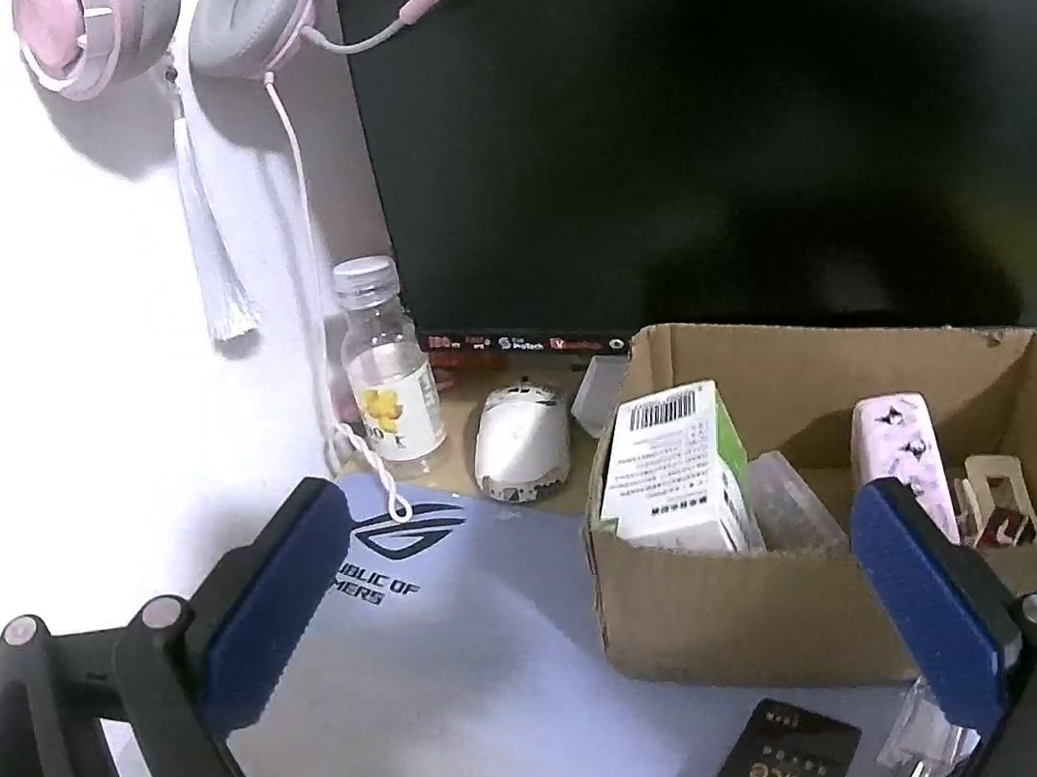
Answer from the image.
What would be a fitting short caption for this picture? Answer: Gripper over a cluttered gaming desk
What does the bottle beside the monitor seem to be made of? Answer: Clear plastic or glass
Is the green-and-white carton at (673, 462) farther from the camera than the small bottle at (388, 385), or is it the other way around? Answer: The small bottle, I'd say.
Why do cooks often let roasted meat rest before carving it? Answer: Resting helps the meat hold on to its juices when it is cut.
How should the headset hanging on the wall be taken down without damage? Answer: Lift it by the headband, not the cable
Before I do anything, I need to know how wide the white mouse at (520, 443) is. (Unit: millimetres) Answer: It's about 60 millimetres across.
